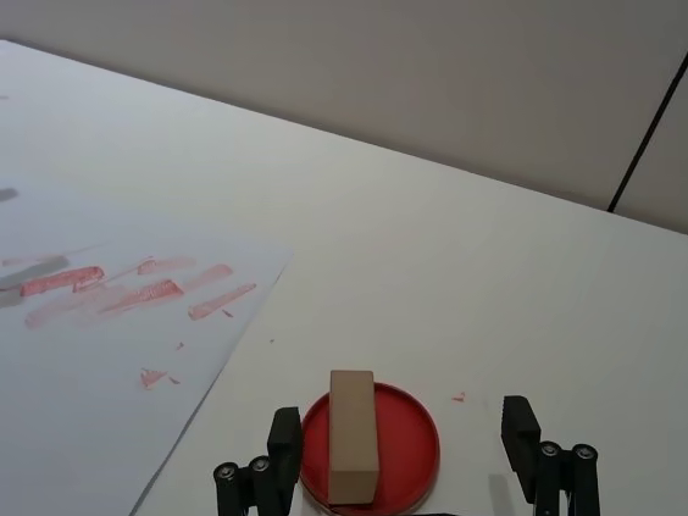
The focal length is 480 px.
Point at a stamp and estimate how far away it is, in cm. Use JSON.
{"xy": [350, 432], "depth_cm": 19.7}
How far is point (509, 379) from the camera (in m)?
0.273
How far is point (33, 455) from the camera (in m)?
0.210
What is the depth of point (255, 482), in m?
0.145
